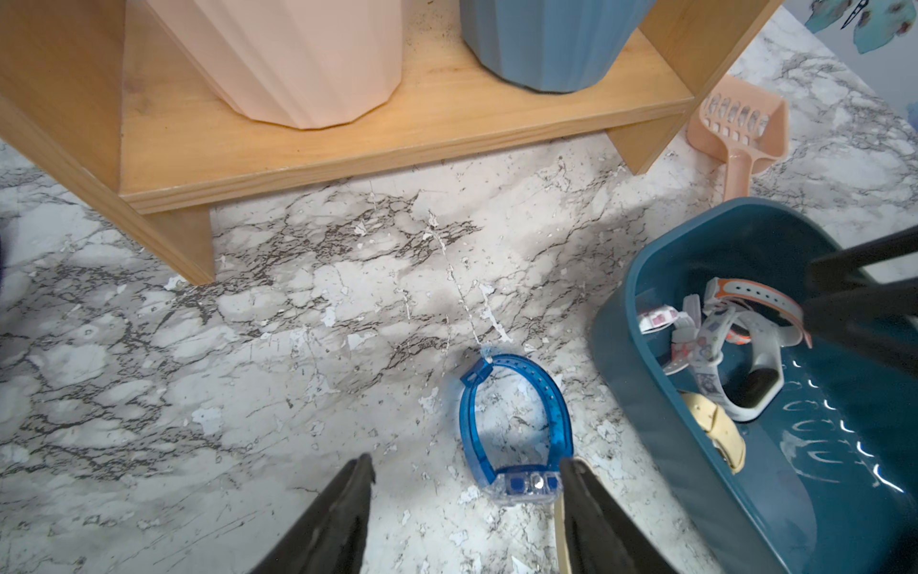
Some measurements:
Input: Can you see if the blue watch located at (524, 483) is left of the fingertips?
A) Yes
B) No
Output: B
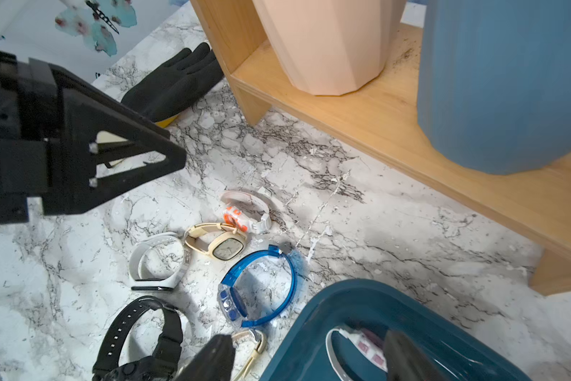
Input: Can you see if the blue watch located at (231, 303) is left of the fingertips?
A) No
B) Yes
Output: B
